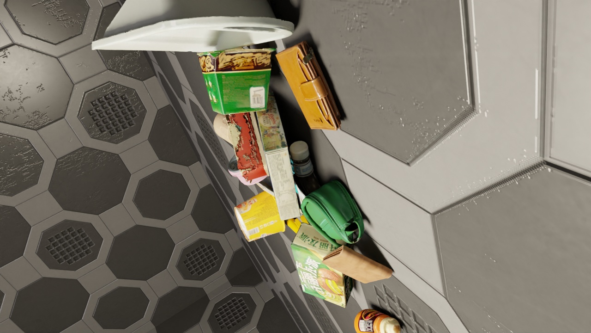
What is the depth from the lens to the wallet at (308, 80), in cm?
62.3
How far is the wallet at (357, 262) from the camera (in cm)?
79.0
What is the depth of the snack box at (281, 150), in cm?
82.0
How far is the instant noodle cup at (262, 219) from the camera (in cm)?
122.5
